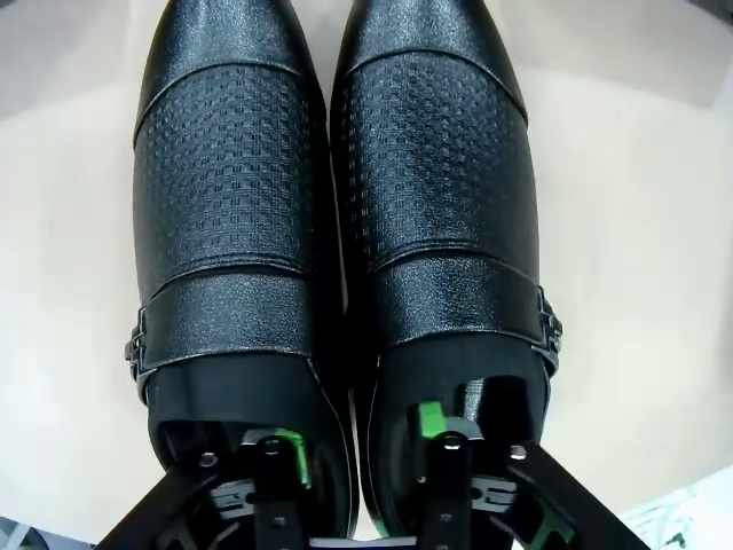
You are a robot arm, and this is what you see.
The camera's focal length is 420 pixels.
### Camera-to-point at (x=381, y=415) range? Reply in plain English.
The depth is 0.111 metres.

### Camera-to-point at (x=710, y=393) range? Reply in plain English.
The depth is 0.248 metres.

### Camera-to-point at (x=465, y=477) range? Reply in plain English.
The depth is 0.087 metres.

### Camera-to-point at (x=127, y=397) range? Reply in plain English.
The depth is 0.206 metres.

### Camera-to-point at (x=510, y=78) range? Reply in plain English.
The depth is 0.146 metres.

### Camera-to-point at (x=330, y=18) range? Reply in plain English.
The depth is 0.167 metres.

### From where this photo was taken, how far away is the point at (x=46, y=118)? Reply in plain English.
It's 0.164 metres away.

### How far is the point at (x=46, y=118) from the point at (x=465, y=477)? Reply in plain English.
Straight line: 0.248 metres.

